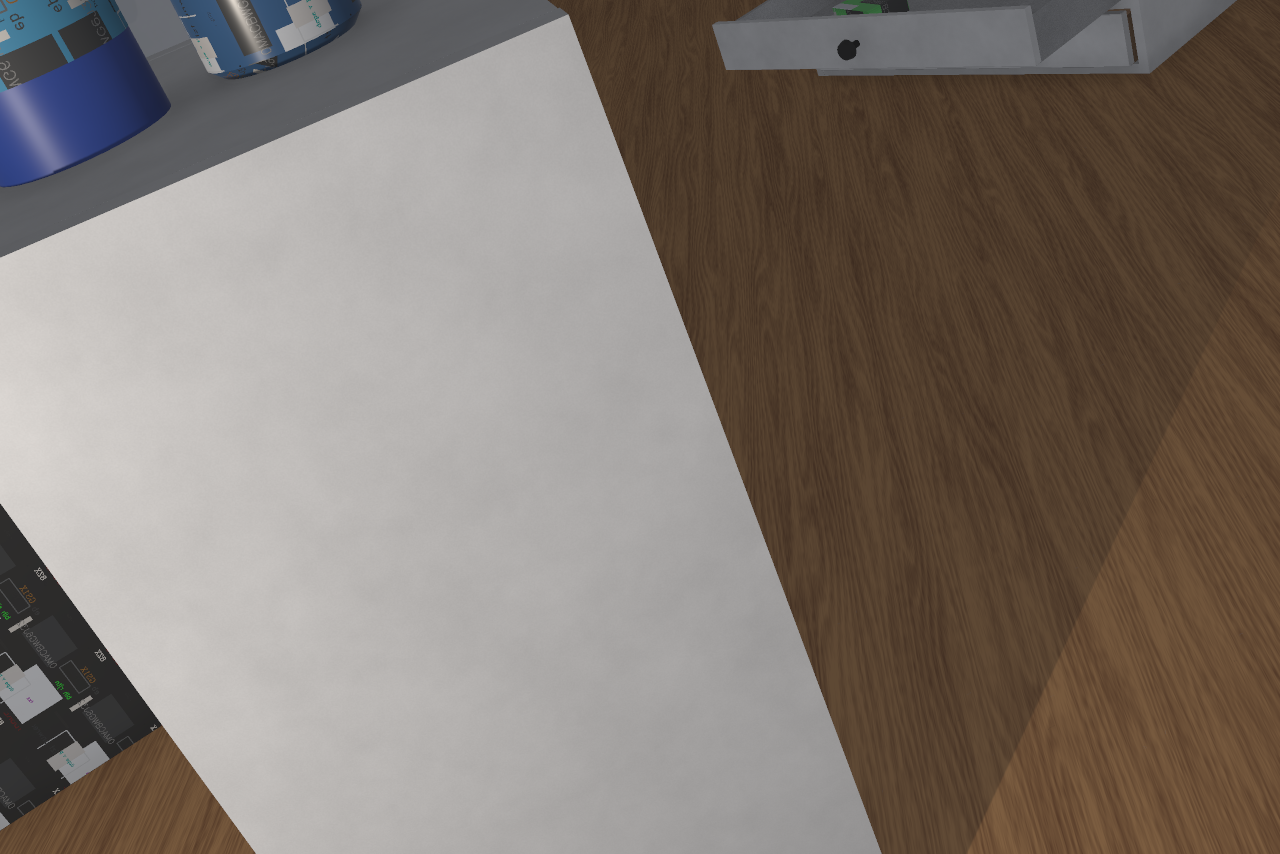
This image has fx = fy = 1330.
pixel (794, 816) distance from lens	28.4 inches.
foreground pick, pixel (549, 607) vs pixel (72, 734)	Pixel (549, 607).
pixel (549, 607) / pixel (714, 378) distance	33.9 inches.
